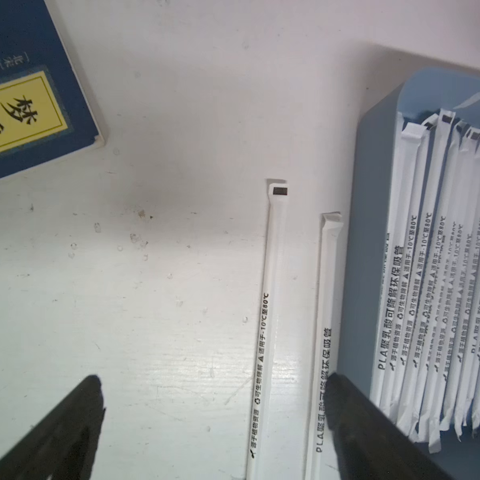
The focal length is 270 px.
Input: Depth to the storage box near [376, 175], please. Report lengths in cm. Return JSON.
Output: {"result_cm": 17.6}
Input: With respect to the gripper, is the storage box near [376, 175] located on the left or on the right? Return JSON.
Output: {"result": "right"}
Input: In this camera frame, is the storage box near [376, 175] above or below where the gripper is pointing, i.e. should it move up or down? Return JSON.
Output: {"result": "up"}
